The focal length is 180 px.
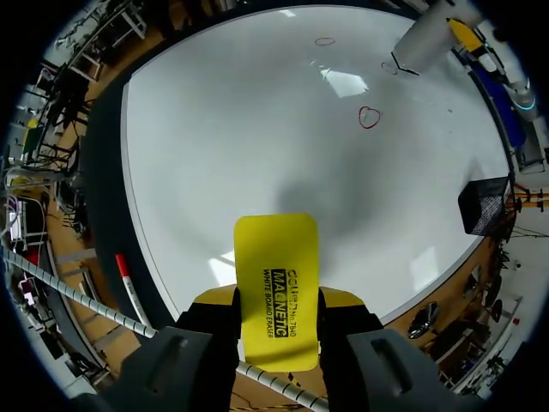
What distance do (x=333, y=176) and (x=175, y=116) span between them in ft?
0.73

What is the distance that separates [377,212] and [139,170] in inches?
12.61

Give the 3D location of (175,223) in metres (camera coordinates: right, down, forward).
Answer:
(-0.127, 0.016, 0.196)

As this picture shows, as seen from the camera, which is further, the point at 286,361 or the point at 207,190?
the point at 207,190

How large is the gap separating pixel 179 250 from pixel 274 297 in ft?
0.53

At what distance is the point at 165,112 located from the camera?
196 millimetres

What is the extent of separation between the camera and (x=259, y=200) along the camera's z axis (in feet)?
0.63

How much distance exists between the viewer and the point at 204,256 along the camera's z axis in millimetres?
194

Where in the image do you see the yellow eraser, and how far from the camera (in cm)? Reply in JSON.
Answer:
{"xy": [276, 287], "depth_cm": 9.2}

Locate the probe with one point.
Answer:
(425, 39)

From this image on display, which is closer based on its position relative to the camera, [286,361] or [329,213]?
[286,361]

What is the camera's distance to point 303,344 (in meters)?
0.09

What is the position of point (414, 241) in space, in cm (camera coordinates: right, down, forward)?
(17.7, 4.1, 18.5)

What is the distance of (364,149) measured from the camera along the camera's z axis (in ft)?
0.61

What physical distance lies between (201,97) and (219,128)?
64 millimetres

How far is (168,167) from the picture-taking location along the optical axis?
196 millimetres

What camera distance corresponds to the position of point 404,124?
0.605 feet

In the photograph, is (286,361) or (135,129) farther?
(135,129)

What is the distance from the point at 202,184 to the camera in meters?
0.19
